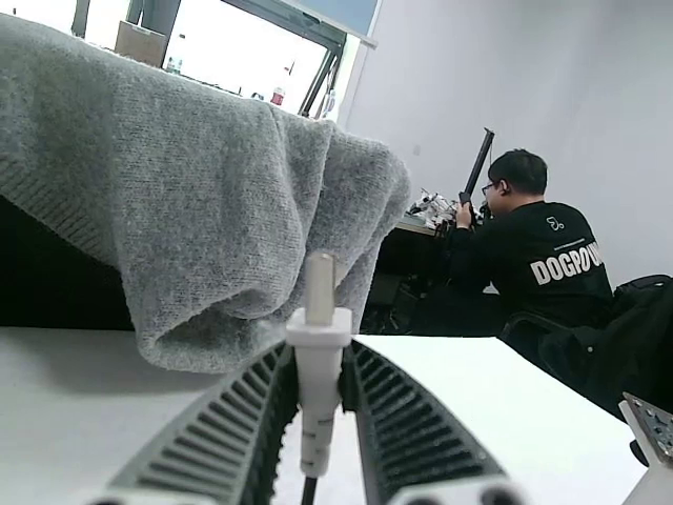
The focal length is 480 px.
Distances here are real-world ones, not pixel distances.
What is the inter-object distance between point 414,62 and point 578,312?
5.399 feet

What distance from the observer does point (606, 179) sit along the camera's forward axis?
7.734 ft

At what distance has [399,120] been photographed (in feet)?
8.466

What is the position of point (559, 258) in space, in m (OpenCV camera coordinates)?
(0.686, 0.029, 1.405)

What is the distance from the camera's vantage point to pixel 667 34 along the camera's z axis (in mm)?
2195

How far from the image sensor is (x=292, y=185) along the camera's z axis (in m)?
0.374

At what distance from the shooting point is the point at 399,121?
8.474 ft

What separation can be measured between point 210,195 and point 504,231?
1.310 meters

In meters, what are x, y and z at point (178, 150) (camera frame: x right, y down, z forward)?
(-0.105, -0.069, 0.338)

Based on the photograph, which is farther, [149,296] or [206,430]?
[149,296]

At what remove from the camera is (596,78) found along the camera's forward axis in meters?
2.425

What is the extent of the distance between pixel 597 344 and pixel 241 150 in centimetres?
110.6

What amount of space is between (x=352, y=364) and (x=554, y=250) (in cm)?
145.6

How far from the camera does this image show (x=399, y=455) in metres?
0.091

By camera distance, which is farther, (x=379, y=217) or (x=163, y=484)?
(x=379, y=217)

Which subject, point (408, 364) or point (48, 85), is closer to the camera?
point (48, 85)

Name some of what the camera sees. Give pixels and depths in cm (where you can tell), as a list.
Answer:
- bright window [242,53]
- white two-prong plug [318,328]: 12.2 cm
- pale wall [527,75]: 261.6 cm

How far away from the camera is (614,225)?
2.304 m
